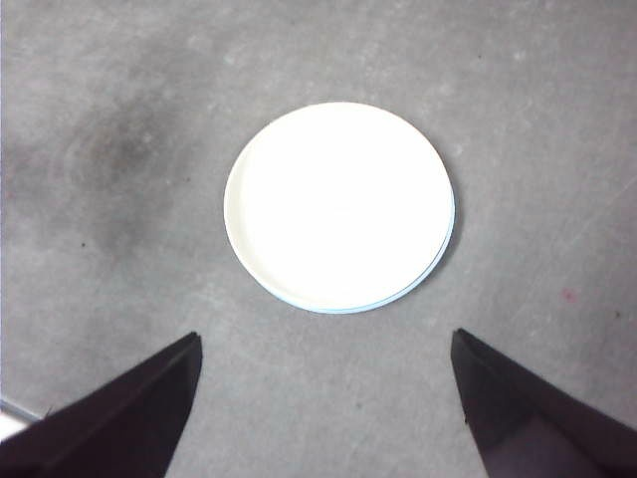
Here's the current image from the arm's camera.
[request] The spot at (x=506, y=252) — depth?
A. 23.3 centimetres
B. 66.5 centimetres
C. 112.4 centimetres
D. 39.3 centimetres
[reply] D.
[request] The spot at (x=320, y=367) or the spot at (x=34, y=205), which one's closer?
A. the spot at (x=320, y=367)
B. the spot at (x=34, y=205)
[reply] A.
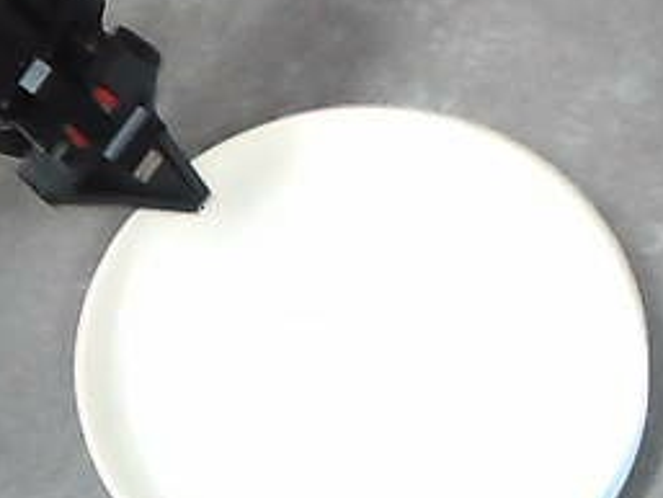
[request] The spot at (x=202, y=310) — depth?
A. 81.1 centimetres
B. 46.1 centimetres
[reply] B.
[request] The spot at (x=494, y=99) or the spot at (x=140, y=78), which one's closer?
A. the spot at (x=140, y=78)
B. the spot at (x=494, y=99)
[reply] A.
